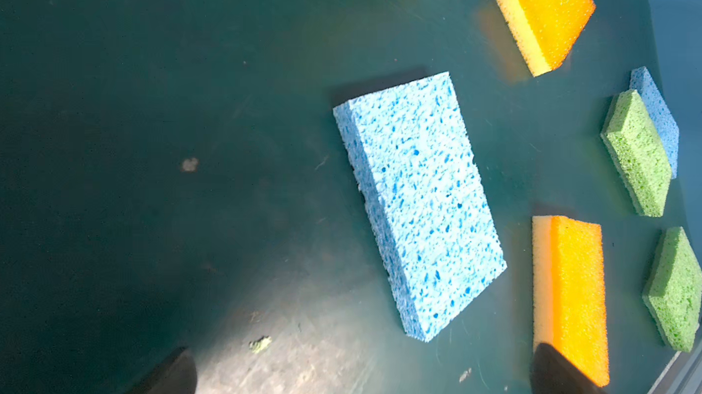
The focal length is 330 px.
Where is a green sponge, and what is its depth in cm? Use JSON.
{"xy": [628, 134], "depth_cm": 32.9}
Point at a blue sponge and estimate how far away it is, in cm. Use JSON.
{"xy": [401, 126], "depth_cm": 17.1}
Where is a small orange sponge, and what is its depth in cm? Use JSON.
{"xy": [546, 3], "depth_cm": 26.1}
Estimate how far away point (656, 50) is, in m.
0.470
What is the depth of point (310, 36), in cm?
16.5
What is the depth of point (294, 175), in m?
0.154
